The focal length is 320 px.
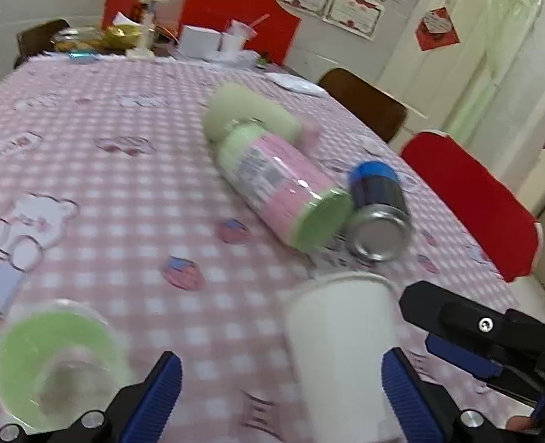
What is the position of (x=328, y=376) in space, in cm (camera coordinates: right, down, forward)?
(2.8, 7.7, 14.5)

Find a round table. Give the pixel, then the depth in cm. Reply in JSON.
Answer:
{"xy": [112, 183], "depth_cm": 26.6}

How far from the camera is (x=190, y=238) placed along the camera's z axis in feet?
0.801

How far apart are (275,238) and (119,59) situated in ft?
2.063

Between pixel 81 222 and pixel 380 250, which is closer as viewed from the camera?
pixel 81 222

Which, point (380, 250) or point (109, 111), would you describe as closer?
point (380, 250)

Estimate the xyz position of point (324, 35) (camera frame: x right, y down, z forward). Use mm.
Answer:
(219, -839, 1235)

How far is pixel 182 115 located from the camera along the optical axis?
1.413 ft

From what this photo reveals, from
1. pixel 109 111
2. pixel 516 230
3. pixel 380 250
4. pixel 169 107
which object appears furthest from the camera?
pixel 516 230

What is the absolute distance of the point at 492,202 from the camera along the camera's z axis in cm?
59.8

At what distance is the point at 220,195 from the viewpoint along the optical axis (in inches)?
11.87

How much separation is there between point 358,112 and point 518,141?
1.469 metres

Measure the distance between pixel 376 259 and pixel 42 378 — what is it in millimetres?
279

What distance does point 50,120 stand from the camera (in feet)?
1.067

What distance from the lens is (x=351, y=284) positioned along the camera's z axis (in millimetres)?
162

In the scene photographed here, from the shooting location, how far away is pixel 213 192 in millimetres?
302

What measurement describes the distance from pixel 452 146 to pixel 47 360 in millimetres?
841

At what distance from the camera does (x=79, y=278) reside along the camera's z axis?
181mm
